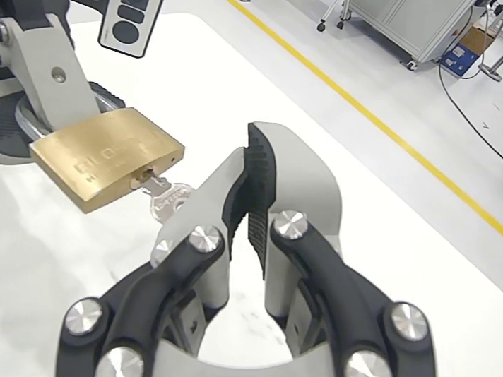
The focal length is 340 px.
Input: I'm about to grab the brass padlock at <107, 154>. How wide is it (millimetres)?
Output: 46
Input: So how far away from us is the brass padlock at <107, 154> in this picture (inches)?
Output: 4.8
